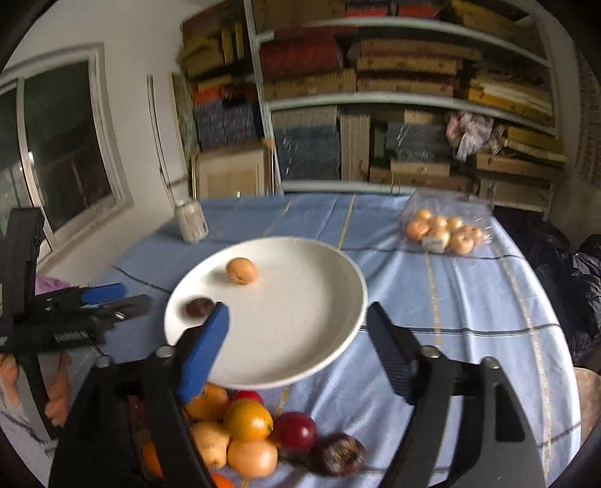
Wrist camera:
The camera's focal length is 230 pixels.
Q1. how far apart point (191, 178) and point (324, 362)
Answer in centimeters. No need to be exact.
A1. 170 centimeters

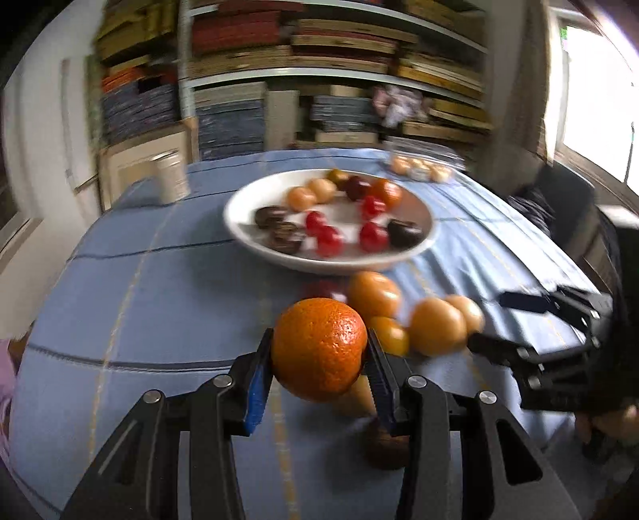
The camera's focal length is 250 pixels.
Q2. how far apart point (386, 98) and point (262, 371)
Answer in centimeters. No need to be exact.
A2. 150 centimeters

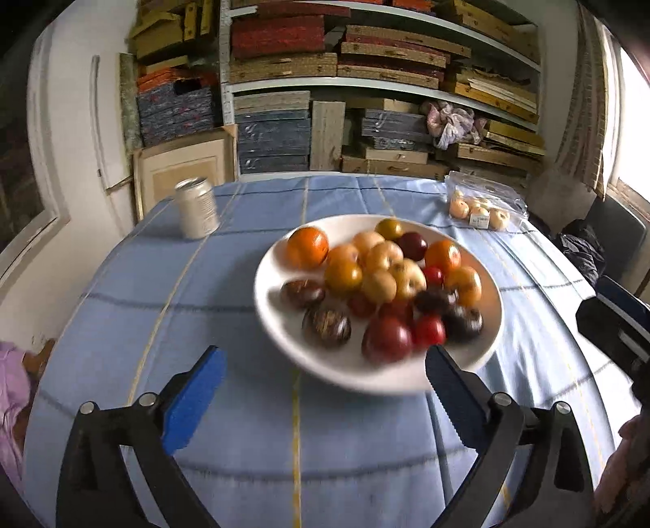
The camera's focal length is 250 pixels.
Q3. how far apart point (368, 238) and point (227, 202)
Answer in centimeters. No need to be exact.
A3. 32 centimeters

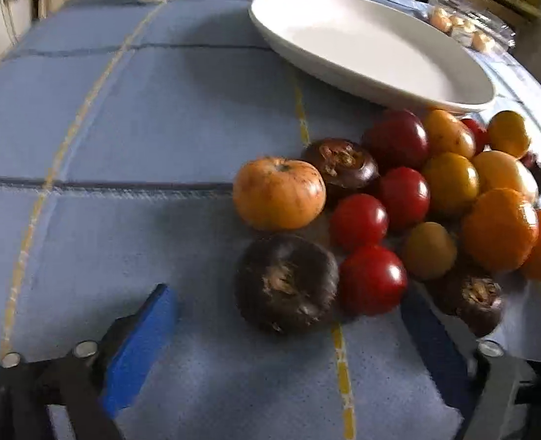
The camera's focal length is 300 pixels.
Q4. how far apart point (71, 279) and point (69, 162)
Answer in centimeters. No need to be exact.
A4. 8 centimeters

